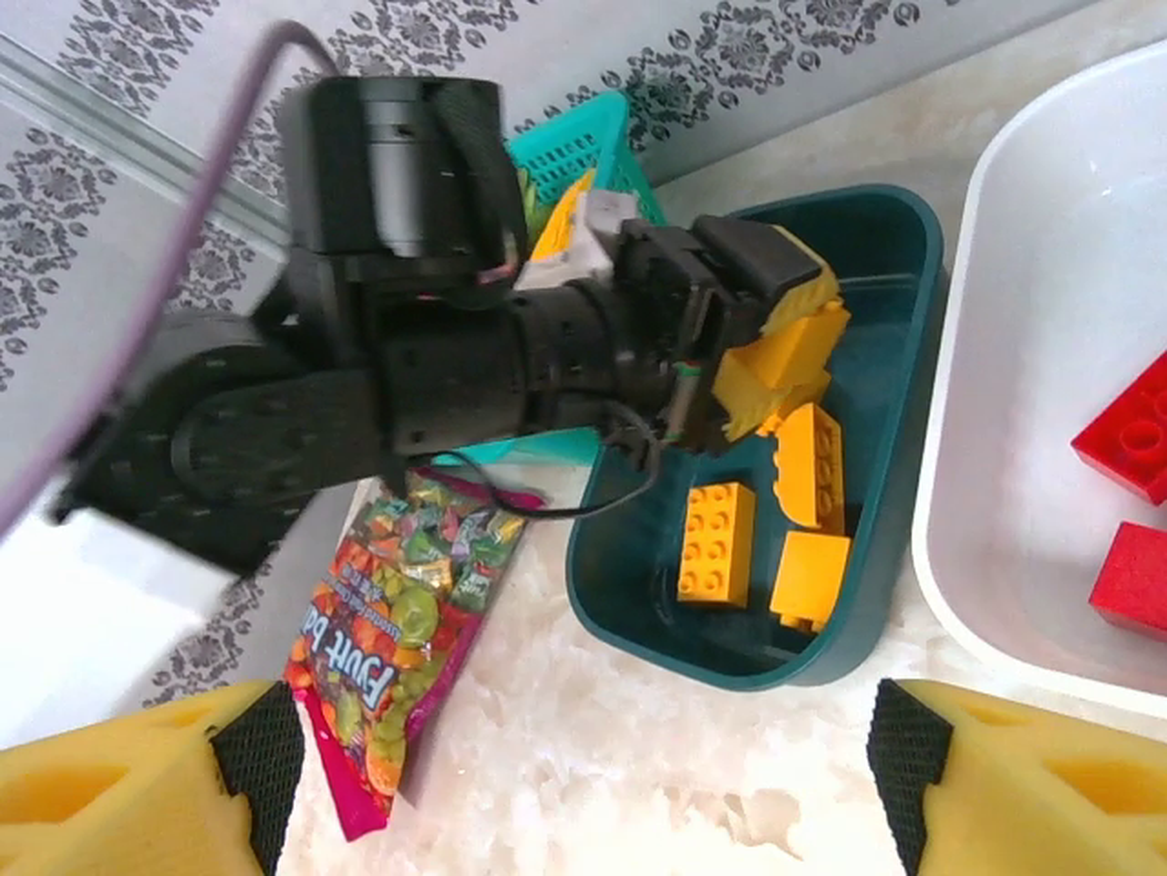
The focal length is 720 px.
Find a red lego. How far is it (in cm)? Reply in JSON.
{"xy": [1127, 597], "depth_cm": 23.8}
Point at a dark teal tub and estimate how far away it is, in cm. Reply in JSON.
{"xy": [872, 232], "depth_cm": 36.2}
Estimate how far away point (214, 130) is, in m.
0.647
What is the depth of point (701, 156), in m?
0.541
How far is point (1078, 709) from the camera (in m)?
0.264
